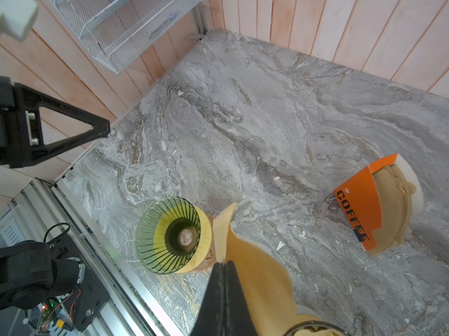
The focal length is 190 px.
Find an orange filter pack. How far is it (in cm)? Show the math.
Position in the image: (380, 197)
Opposite edges: (365, 167), (404, 238)
Apparent size = sqrt((404 - 365)^2 + (238 - 167)^2) = 81 px
Real size: about 13.0 cm
Distance from the camera = focal length * real size / apparent size = 190 * 13.0 / 81 = 30.5 cm
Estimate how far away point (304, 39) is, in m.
0.542
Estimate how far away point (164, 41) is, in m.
0.663
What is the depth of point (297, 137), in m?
0.456
